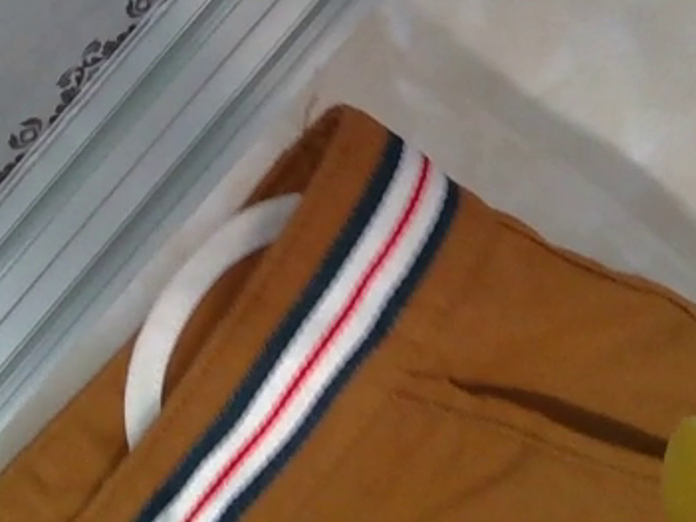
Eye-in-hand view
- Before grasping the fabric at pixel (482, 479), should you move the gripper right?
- Yes
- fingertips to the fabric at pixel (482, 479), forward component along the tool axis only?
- 2.0 in
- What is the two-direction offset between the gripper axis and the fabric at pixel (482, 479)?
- 1.7 in to the right / 2.4 in down
